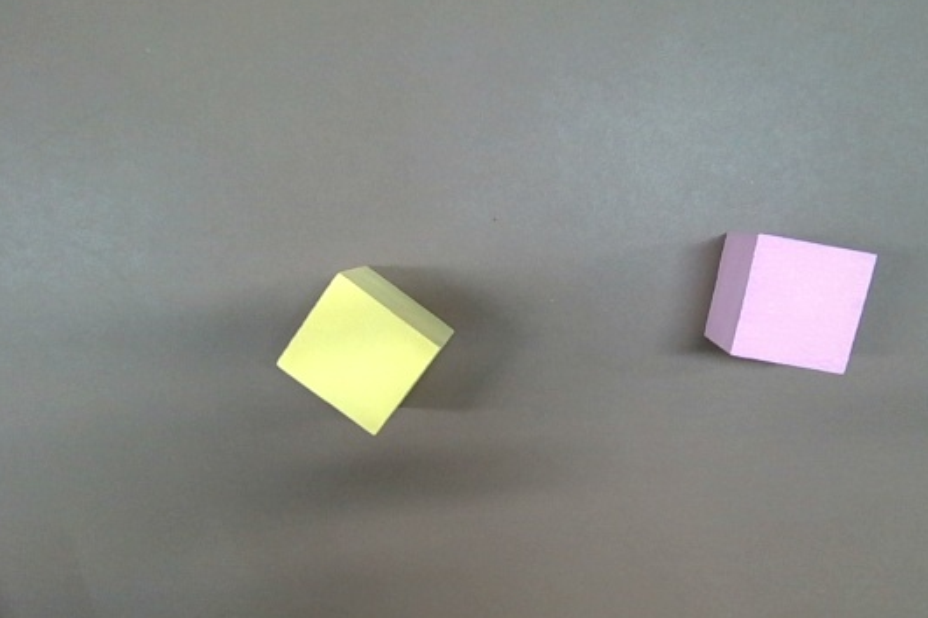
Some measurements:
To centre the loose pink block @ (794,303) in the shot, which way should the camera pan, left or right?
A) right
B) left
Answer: A
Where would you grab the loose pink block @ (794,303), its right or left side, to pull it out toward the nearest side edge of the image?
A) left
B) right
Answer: B
